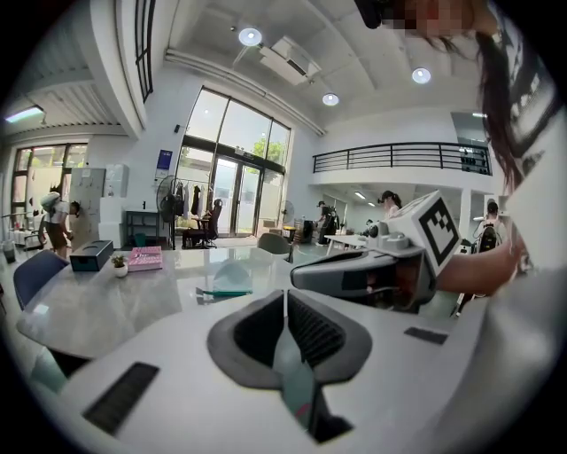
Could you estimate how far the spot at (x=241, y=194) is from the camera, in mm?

3955 millimetres

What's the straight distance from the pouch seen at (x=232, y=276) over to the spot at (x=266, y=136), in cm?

490.0 centimetres

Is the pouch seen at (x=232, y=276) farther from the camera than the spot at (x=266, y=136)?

No

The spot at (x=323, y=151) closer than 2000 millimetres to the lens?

No

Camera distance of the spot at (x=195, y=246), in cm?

260.0 centimetres

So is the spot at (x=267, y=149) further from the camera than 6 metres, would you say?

No

